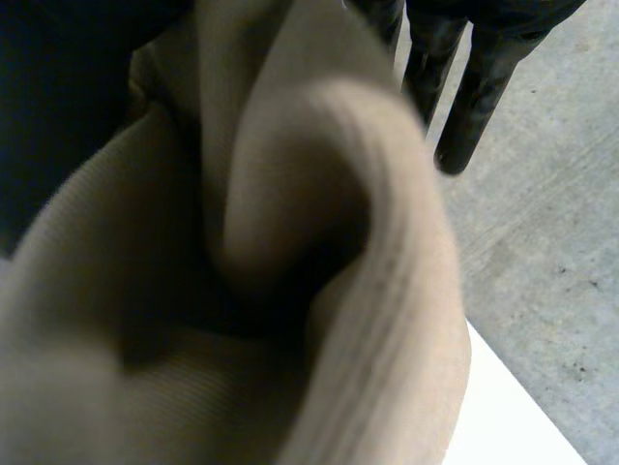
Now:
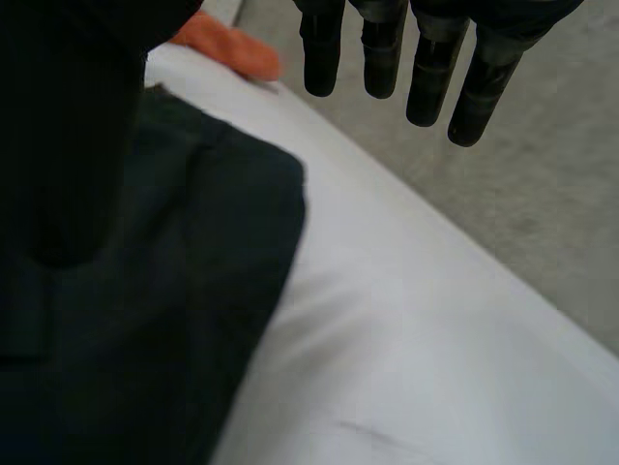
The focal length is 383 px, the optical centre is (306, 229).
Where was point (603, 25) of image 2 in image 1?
out of view
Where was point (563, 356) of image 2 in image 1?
out of view
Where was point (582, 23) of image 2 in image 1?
out of view
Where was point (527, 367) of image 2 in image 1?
out of view
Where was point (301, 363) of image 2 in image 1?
out of view
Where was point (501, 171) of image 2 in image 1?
[557, 302]
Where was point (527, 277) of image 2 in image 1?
[572, 436]
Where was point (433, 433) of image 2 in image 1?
out of view
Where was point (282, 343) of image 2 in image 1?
out of view
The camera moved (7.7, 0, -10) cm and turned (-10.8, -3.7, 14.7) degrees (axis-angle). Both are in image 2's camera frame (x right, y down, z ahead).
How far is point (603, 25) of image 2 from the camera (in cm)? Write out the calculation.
Match in image 1: out of view, so can't triangulate
Estimated depth ≈ 52.2 cm
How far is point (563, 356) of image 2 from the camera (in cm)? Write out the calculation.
Match in image 1: out of view, so can't triangulate
Estimated depth ≈ 45.6 cm
